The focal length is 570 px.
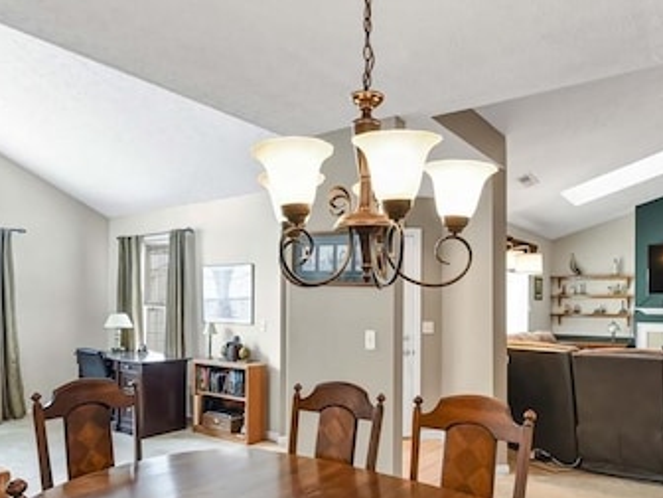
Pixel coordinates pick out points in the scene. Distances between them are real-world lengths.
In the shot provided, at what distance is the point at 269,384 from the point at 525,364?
2.38 metres

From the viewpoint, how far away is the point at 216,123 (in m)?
4.56

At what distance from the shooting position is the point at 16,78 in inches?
186

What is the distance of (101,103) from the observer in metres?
4.72

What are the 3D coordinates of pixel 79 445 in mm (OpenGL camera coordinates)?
(-1007, -791, -2223)

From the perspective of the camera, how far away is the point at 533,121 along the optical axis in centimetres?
432

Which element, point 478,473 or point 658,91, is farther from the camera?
point 658,91

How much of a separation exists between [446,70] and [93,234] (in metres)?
5.61

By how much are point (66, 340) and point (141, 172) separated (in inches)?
95.5

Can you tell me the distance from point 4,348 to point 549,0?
6.11 m

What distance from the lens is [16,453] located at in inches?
188

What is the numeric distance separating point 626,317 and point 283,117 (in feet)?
24.5

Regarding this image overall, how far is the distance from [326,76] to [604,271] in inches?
302

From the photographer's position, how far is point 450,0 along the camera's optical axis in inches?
84.9

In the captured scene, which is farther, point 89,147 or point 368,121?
point 89,147

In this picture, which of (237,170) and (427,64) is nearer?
(427,64)

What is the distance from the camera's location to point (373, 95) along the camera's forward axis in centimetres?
161

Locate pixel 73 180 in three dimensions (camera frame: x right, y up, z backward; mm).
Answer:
(-2843, 729, -6388)

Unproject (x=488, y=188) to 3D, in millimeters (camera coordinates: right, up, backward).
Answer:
(1234, 458, -4487)

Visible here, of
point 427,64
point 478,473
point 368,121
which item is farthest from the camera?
point 427,64

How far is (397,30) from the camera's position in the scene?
237 centimetres

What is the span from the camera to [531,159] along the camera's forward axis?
518 cm

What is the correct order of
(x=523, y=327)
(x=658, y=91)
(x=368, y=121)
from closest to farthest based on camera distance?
1. (x=368, y=121)
2. (x=658, y=91)
3. (x=523, y=327)
